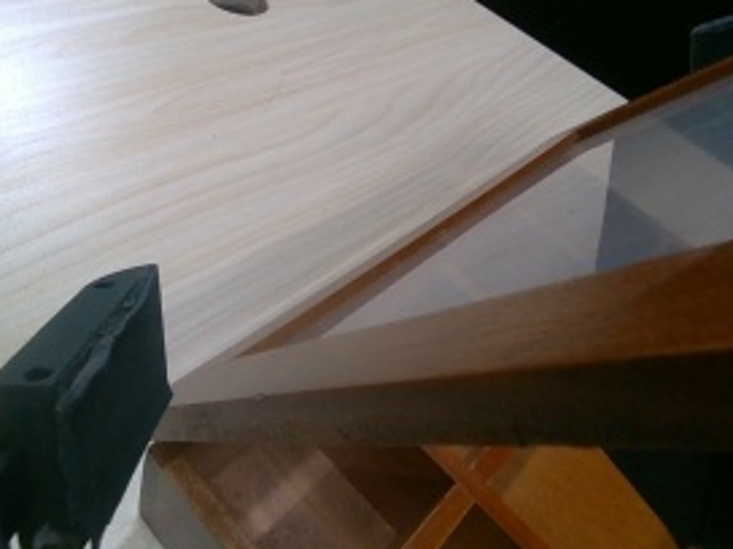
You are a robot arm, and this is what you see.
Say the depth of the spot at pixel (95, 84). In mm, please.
The depth is 315 millimetres.
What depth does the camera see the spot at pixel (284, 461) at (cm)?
Maybe 21.3 centimetres.
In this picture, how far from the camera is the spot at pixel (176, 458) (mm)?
154 millimetres.
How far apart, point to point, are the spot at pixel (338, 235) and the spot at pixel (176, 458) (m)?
About 0.169 metres.
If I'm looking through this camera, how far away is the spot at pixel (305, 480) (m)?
Roughly 0.211 metres.
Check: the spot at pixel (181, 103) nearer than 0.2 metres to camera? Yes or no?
No.
